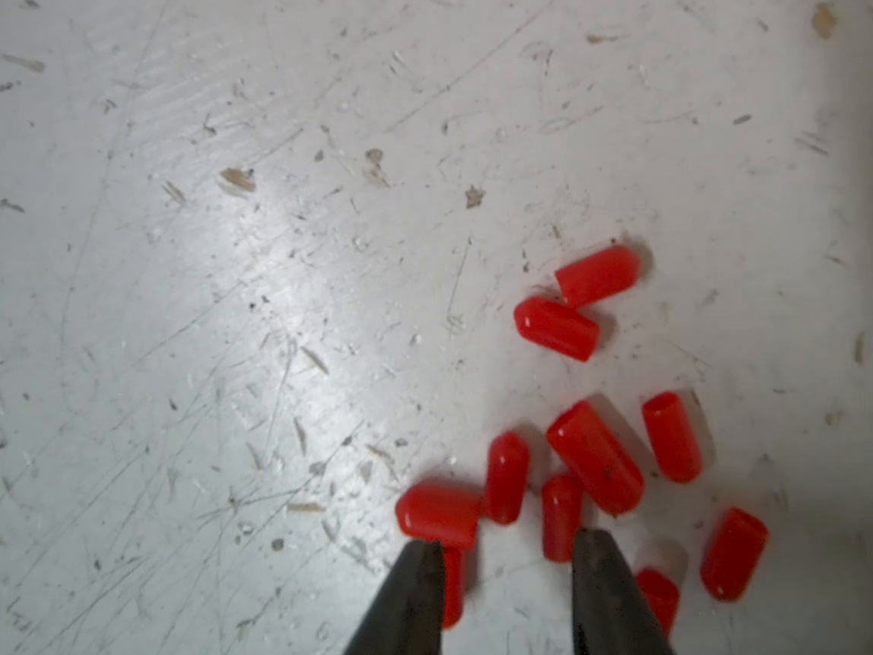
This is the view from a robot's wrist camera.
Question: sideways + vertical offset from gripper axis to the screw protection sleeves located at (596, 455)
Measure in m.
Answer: Right by 0.022 metres, then up by 0.007 metres.

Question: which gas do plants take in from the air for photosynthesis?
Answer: carbon dioxide

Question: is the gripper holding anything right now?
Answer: doesn't look like it, the fingers seem empty

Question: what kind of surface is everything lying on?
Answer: a scratched, whitish surface

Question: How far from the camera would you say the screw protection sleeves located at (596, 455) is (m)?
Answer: 0.111 metres.

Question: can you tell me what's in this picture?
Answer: a bunch of small red caps scattered on a scuffed pale surface, with dark gripper fingers poking in at the bottom.

